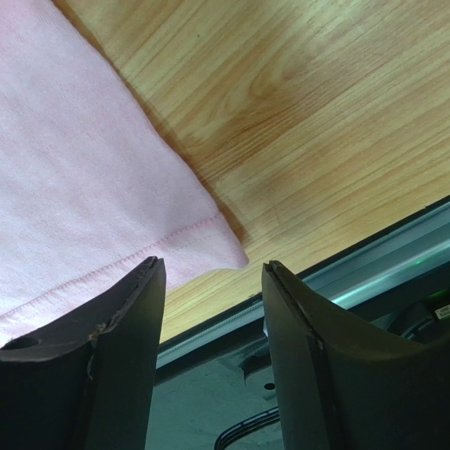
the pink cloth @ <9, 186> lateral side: left
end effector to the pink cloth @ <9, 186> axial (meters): 0.023
